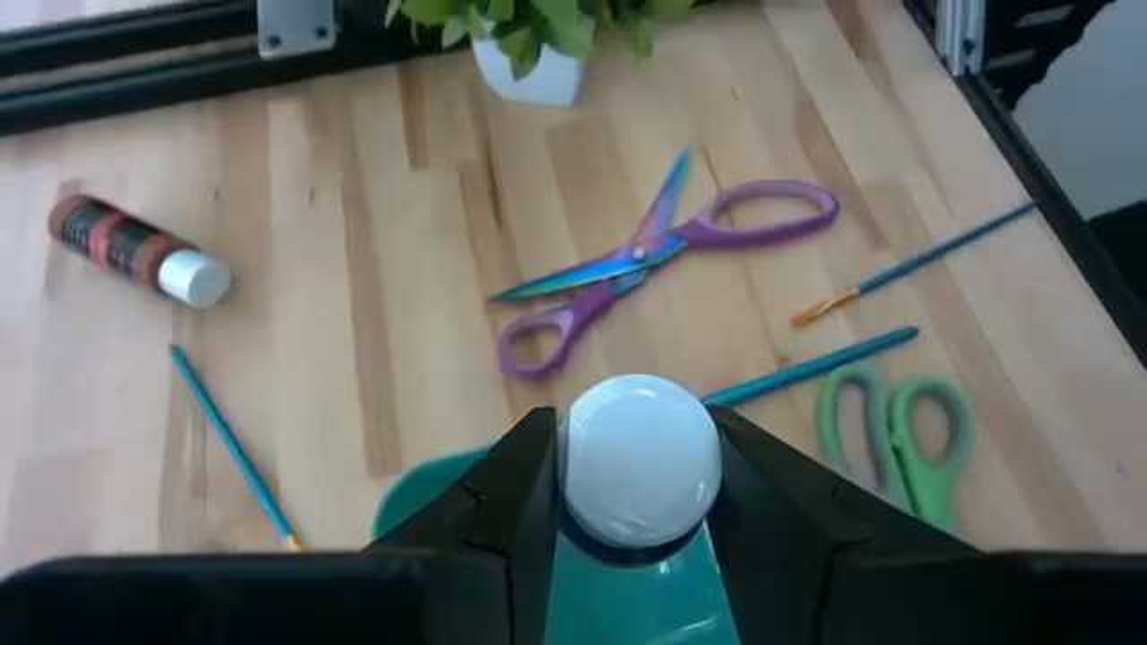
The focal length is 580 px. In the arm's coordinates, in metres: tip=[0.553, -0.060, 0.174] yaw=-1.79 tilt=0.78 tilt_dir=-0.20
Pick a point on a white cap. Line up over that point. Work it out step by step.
White cap: pixel (638, 454)
Going straight down, the gripper lands at: (632, 429)
Offset right in the picture ≈ 0.000 m
Offset up in the picture ≈ -0.009 m
Picture right, in the arm's axes = (cos(yaw), sin(yaw)) = (cos(-1.79), sin(-1.79)) = (-0.217, -0.976)
Picture up, in the arm's axes = (-sin(yaw), cos(yaw)) = (0.976, -0.217)
Move = offset right * picture right + offset up * picture up = 0.000 * (-0.217, -0.976) + (-0.009) * (0.976, -0.217) = (-0.009, 0.002) m
Target = tip + move = (0.553, -0.060) + (-0.009, 0.002) = (0.544, -0.058) m
Distance to move = sqrt((-0.009)^2 + 0.002^2) = 0.009 m
Lined up to begin with (within 0.02 m)? 0.009 < 0.02, so yes
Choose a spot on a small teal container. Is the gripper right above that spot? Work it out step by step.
Small teal container: pixel (655, 606)
Going straight down, the gripper lands at: (632, 429)
Offset right in the picture ≈ 0.019 m
Offset up in the picture ≈ -0.035 m
Picture right, in the arm's axes = (cos(yaw), sin(yaw)) = (cos(-1.79), sin(-1.79)) = (-0.217, -0.976)
Picture up, in the arm's axes = (-sin(yaw), cos(yaw)) = (0.976, -0.217)
Move = offset right * picture right + offset up * picture up = 0.019 * (-0.217, -0.976) + (-0.035) * (0.976, -0.217) = (-0.038, -0.011) m
Target = tip + move = (0.553, -0.060) + (-0.038, -0.011) = (0.515, -0.071) m
Distance to move = sqrt((-0.038)^2 + (-0.011)^2) = 0.040 m
Lined up (within 0.02 m)? 0.040 >= 0.02, so no
